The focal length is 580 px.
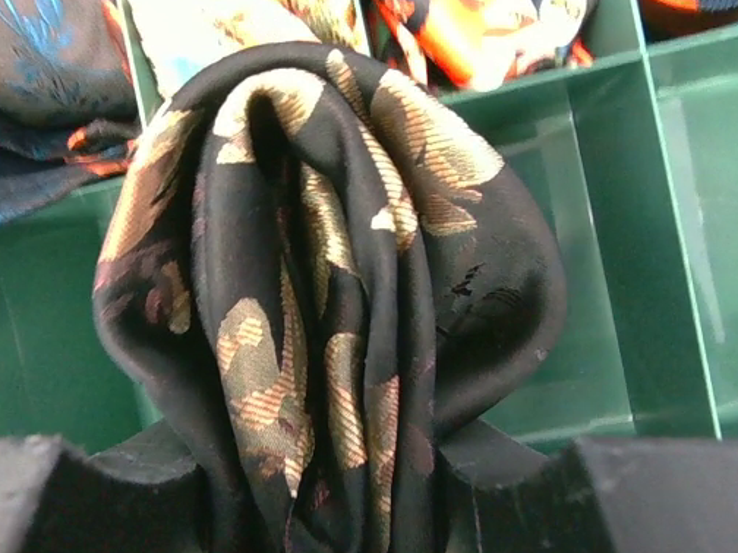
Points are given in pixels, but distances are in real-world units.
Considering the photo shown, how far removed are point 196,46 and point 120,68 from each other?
28mm

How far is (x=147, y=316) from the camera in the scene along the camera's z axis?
0.08 m

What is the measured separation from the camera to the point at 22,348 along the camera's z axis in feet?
0.54

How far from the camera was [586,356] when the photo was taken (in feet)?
0.65

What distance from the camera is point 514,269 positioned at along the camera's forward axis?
9.0 cm

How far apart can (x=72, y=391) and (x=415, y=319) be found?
145 mm

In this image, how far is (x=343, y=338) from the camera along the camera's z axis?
82mm

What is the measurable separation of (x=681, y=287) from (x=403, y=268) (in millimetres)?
88

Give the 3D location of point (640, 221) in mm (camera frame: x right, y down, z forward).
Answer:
(70, -14, 153)

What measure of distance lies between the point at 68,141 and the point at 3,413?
0.261 ft

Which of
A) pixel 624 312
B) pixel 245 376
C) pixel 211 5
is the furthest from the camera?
pixel 624 312

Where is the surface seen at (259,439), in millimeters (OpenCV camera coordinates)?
(-15, 22, 76)

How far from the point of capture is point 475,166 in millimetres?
84

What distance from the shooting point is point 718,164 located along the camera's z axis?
0.626 feet

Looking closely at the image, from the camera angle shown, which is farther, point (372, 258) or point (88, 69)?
point (88, 69)

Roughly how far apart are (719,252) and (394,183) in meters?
0.16

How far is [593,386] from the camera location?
7.84 inches

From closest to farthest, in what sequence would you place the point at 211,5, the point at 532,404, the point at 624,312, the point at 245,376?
the point at 245,376 → the point at 211,5 → the point at 624,312 → the point at 532,404

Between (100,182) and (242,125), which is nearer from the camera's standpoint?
(242,125)

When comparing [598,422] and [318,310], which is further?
[598,422]

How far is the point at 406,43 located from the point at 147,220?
0.09 metres

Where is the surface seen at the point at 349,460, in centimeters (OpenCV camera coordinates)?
(-0.3, 2.4, 7.6)

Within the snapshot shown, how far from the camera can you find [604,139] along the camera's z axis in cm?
16.8
